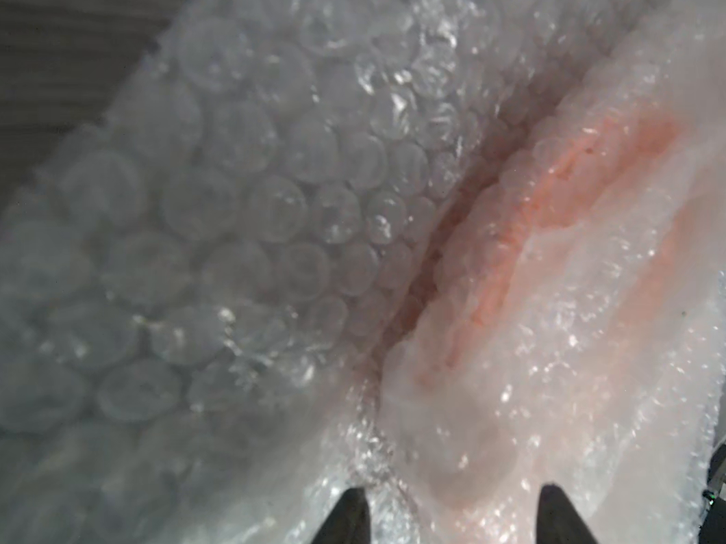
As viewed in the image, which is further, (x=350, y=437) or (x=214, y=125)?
(x=350, y=437)

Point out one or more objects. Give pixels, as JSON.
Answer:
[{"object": "orange plate", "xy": [579, 202]}]

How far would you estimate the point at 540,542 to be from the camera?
0.088 m

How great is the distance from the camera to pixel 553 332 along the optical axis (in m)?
0.098

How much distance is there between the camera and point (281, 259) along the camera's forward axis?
91 mm

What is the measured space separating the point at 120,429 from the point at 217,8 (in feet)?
0.215

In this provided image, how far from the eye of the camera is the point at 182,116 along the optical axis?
77mm

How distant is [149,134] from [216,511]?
2.69 inches

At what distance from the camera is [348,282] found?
99 mm

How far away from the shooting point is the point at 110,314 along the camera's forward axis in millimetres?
79

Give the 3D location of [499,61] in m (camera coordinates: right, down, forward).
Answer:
(0.030, -0.043, 0.096)

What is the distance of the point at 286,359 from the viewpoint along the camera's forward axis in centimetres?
9.8

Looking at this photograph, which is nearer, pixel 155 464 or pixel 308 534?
pixel 155 464

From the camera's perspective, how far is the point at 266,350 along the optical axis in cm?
9.5

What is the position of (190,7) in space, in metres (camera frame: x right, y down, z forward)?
(-0.025, -0.037, 0.073)

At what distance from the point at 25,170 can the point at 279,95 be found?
1.43 inches

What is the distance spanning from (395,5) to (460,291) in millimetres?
54
